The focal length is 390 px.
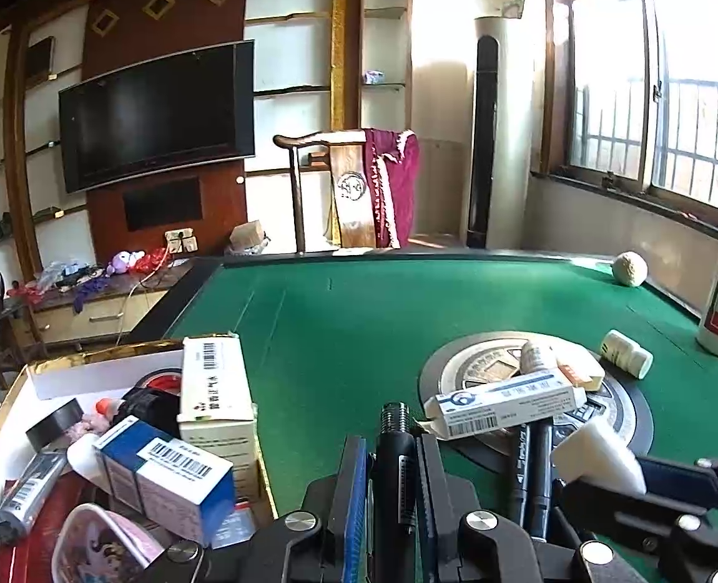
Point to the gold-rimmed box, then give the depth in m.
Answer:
(97,376), 0.283 m

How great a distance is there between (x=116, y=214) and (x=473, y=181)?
2005 millimetres

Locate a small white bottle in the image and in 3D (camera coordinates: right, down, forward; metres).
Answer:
(628,354), at (0.269, 0.053, 0.311)

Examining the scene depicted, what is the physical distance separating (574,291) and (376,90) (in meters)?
1.736

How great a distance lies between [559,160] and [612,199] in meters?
0.507

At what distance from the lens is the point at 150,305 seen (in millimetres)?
1754

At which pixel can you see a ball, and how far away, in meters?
(629, 268), 0.543 meters

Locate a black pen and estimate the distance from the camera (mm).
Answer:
[394,491], 96 mm

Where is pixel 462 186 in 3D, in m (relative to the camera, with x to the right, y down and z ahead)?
(0.588, -0.628, 2.116)

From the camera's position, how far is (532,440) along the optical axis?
232mm

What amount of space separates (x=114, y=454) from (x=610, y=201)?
179.9 cm

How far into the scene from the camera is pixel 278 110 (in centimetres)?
190.4

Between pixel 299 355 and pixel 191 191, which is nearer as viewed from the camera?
pixel 299 355

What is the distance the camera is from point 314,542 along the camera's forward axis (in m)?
0.066

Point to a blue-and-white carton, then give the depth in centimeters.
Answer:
[503,407], 24.6 centimeters

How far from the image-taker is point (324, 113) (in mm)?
1946

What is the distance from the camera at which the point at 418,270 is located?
1.963 ft

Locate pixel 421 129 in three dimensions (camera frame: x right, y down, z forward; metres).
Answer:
(0.325, -0.903, 1.956)

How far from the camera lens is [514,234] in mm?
1858

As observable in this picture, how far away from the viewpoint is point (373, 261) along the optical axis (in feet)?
2.084

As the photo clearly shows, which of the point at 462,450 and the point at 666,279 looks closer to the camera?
the point at 462,450

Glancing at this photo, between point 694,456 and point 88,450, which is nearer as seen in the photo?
point 88,450
